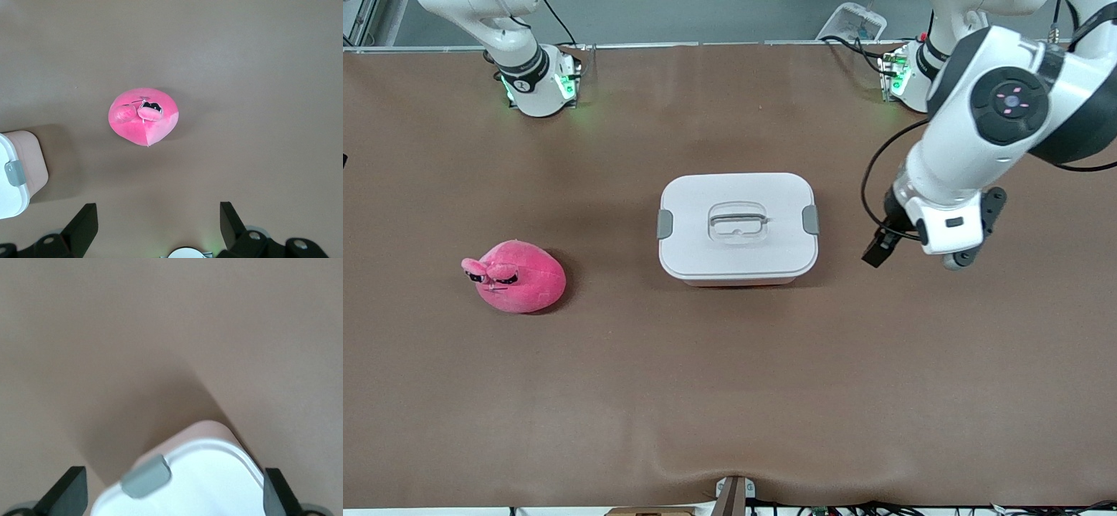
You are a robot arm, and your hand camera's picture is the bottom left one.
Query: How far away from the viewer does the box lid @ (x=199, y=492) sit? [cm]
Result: Its depth is about 37.9 cm.
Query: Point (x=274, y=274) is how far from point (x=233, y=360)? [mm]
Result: Looks like 150 mm.
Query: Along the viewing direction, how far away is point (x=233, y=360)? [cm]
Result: Its depth is about 48.8 cm.
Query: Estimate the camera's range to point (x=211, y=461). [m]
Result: Looks like 0.365 m.
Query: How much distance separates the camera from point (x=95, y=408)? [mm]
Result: It's roughly 540 mm from the lens.
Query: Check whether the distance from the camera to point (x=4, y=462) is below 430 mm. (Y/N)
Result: N
